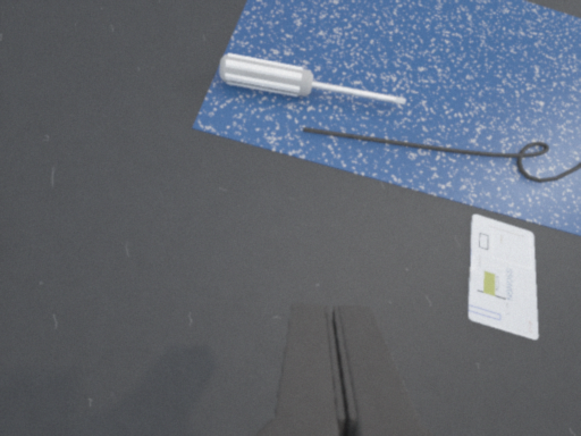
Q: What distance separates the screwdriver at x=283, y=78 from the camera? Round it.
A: About 25 cm.
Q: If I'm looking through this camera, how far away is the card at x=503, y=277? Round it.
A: About 23 cm.
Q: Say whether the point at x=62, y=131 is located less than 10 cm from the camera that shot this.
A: No.
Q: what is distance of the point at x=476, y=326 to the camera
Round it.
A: About 22 cm.
